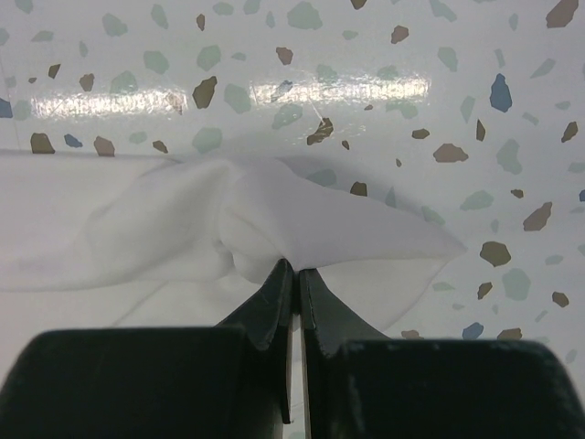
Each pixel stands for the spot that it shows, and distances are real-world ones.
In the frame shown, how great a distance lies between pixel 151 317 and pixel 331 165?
0.161 metres

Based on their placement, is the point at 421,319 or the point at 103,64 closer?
the point at 103,64

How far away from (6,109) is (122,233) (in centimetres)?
10.5

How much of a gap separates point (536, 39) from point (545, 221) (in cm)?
10.9

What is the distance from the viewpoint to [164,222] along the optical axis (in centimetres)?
21.8

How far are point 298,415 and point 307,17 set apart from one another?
26.9 cm

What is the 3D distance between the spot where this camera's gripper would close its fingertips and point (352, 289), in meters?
0.100

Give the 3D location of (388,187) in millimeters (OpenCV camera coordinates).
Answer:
(55, -23, 226)

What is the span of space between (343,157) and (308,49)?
66mm

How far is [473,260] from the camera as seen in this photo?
236mm

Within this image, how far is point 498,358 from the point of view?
0.032 metres

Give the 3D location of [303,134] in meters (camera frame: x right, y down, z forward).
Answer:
(0.002, -0.055, 0.219)

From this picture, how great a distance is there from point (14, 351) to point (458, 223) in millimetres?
327

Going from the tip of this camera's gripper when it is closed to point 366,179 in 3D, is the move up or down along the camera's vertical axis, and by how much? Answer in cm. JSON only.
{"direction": "up", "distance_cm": 4.6}

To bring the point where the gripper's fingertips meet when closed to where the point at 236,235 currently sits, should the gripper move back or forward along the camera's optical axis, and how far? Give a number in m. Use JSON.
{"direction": "forward", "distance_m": 0.055}

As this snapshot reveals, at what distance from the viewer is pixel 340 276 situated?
0.777ft

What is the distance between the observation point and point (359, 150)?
0.221m

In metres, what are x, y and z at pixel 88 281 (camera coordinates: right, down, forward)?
(-0.138, 0.036, 0.232)

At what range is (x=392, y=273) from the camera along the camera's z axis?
234mm

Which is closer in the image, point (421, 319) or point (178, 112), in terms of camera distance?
point (178, 112)

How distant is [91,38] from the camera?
0.686 ft

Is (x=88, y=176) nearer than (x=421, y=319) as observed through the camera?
Yes

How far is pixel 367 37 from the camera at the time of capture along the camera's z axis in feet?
0.675

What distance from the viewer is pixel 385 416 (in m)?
0.029

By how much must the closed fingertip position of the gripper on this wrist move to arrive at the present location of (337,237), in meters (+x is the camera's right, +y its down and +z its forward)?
(0.022, -0.011, 0.044)
